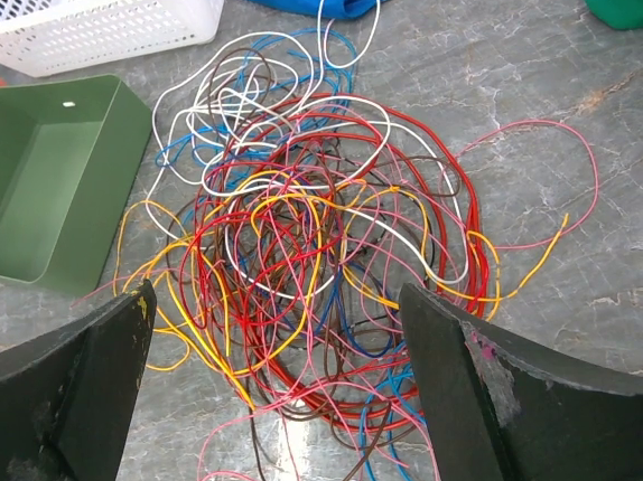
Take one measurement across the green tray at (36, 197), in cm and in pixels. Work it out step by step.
Real span ≈ 21.5 cm
Edge pixels: (4, 280), (75, 80)
Apparent span = √((75 − 4)² + (280 − 80)²) = 212 px
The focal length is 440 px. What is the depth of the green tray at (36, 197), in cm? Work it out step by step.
Depth = focal length × real span / apparent span = 440 × 21.5 / 212 = 44.6 cm
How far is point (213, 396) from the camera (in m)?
0.32
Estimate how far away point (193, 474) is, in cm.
30.4
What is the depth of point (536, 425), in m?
0.07
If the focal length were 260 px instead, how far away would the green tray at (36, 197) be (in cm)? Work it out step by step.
Depth = focal length × real span / apparent span = 260 × 21.5 / 212 = 26.4 cm
